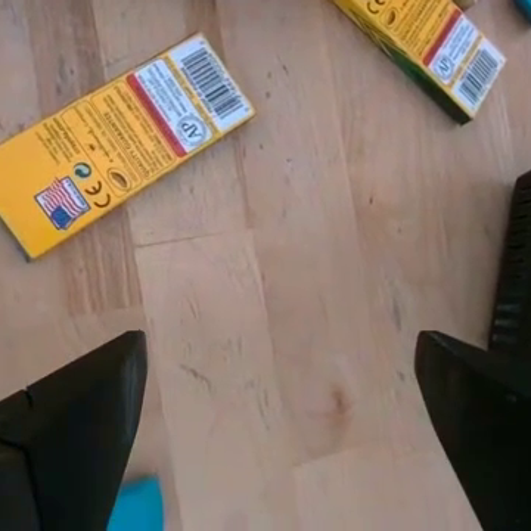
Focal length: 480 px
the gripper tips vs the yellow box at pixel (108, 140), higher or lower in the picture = Lower
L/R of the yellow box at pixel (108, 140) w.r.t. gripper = Left
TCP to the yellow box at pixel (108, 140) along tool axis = 7 centimetres
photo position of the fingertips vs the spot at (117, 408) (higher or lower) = Higher
